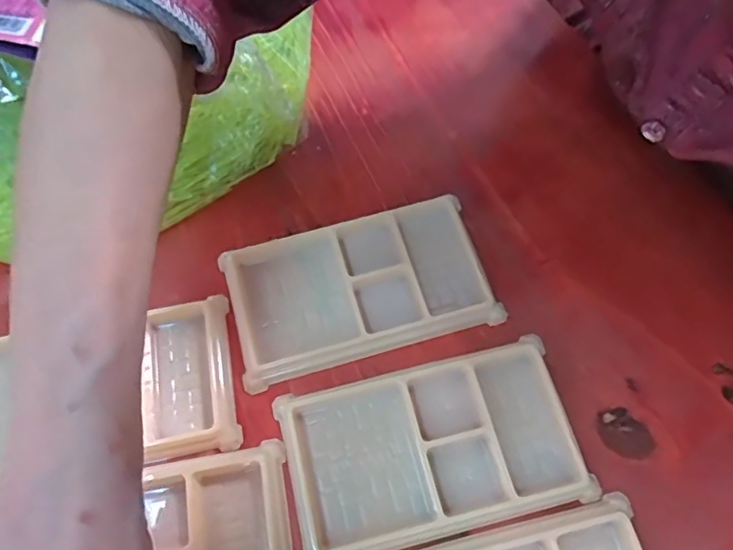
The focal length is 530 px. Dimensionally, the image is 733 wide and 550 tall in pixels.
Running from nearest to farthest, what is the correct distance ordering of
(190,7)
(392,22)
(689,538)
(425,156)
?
1. (190,7)
2. (689,538)
3. (425,156)
4. (392,22)

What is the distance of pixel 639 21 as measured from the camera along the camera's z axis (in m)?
0.246

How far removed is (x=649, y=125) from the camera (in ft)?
0.932

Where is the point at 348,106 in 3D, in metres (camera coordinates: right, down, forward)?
(-0.012, -0.107, 0.338)

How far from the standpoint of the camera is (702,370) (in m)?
0.266

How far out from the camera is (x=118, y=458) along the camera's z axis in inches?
6.27

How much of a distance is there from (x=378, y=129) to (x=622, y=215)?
5.92 inches

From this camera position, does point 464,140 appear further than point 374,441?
Yes

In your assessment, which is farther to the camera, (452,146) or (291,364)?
(452,146)

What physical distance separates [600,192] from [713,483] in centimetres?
16.0

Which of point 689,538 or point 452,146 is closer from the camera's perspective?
point 689,538

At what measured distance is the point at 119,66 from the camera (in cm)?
17.2

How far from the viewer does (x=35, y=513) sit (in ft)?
0.500

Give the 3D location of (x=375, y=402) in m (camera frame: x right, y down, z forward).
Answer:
(0.004, 0.063, 0.258)

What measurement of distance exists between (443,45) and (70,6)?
0.815 feet

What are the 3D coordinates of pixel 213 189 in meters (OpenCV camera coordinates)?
(-0.089, -0.049, 0.305)

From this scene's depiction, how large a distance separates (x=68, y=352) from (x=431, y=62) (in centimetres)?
28.7

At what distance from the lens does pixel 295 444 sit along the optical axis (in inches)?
9.74

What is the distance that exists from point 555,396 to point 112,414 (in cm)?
19.7

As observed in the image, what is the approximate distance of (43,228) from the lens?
162 millimetres

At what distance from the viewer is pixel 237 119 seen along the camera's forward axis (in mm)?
306

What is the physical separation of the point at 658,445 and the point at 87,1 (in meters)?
0.295

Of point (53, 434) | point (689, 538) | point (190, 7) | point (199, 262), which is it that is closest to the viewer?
point (53, 434)
